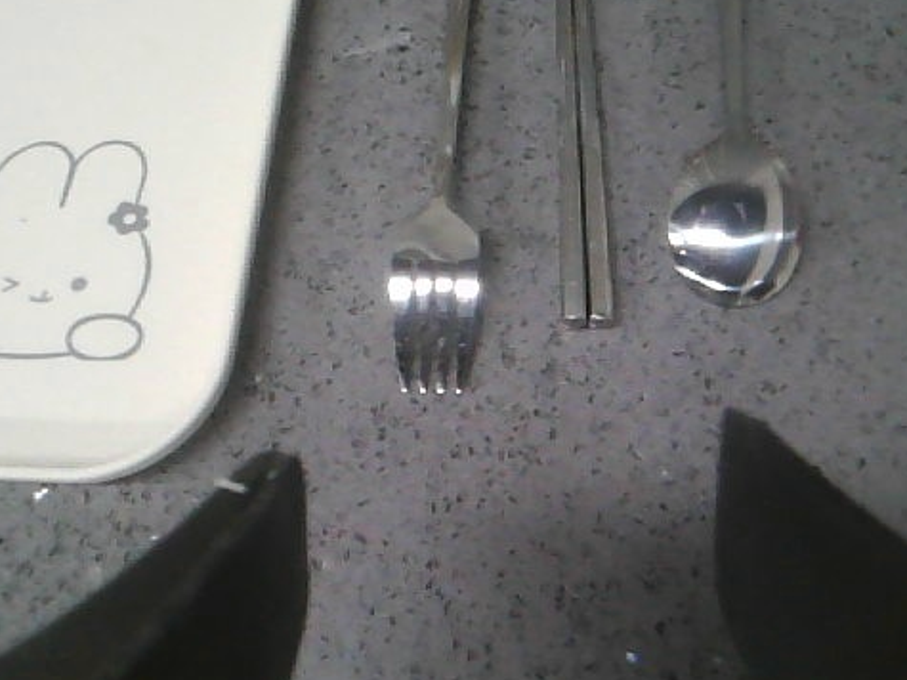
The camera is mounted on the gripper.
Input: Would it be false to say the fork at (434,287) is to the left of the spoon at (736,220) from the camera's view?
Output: No
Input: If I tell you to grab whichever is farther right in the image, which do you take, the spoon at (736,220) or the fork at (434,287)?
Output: The spoon
